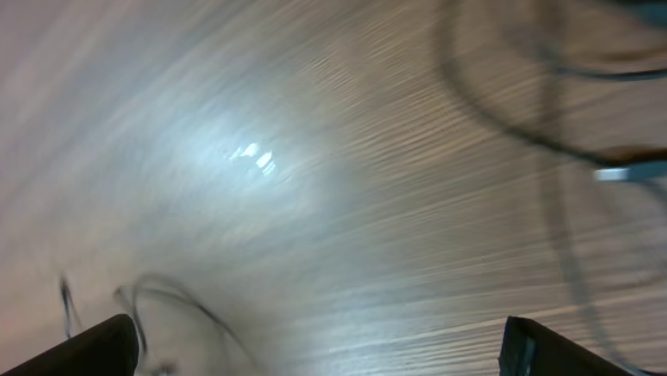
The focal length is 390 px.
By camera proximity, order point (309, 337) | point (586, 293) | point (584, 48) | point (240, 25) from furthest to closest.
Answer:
point (309, 337)
point (240, 25)
point (586, 293)
point (584, 48)

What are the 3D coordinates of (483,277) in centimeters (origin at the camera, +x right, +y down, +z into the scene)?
(10.1, 6.1, 26.1)

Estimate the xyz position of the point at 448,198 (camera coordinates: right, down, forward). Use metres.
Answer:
(0.075, 0.007, 0.253)

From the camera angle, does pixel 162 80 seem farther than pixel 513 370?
Yes

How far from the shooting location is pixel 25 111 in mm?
385

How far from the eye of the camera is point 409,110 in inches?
9.68

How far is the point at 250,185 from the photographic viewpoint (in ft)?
1.012

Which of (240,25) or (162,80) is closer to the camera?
(240,25)

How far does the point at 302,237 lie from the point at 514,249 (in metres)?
0.151

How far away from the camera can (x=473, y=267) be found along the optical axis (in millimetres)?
261

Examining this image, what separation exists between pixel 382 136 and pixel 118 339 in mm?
203

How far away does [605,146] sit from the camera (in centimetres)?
21.3

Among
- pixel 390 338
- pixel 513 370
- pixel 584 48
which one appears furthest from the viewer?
pixel 390 338

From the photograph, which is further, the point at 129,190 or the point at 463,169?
the point at 129,190

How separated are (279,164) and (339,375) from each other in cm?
19.2

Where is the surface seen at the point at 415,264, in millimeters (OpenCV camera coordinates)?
(59, 55, 276)

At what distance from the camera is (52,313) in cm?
48.4

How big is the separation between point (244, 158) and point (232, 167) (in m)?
0.015

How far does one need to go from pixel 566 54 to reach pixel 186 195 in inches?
11.67

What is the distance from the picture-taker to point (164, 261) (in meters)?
0.373

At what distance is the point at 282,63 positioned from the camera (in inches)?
10.54

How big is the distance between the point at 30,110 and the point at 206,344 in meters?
0.298

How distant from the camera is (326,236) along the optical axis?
29.6 centimetres
